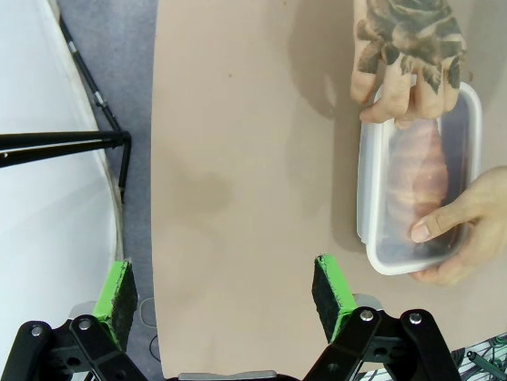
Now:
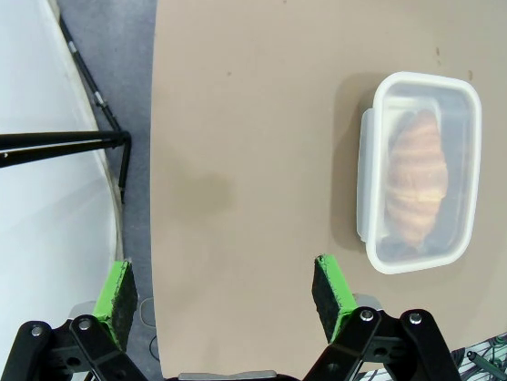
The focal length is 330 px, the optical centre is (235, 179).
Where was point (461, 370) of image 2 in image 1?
[461, 370]
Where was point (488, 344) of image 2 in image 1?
[488, 345]
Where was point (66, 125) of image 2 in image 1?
[66, 125]
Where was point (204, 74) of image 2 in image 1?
[205, 75]
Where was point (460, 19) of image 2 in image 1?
[460, 21]
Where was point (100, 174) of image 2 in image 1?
[100, 174]
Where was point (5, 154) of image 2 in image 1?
[5, 154]
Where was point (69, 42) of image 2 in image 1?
[69, 42]
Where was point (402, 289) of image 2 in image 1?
[402, 290]
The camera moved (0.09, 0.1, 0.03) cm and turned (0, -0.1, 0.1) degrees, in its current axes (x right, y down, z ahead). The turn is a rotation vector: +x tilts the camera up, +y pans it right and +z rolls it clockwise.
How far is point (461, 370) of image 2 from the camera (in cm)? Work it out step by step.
In image 1: (461, 370)
Lens distortion: too large to triangulate
Depth ~ 55.7 cm
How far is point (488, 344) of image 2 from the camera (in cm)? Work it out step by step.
In image 1: (488, 345)
Lens distortion: too large to triangulate
Depth ~ 55.0 cm
